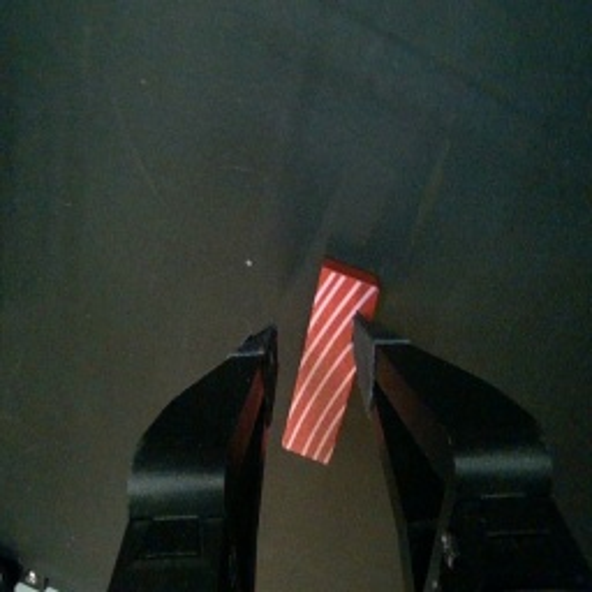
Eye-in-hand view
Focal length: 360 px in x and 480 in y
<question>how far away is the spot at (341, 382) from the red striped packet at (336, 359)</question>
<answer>Roughly 8 mm.</answer>
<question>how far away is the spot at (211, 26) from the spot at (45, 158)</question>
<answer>Roughly 87 mm.</answer>
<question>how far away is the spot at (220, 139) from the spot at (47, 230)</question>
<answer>Roughly 91 mm.</answer>
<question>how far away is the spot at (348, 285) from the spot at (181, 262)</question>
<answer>Roughly 73 mm.</answer>
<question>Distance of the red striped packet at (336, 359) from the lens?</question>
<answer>Roughly 146 mm.</answer>
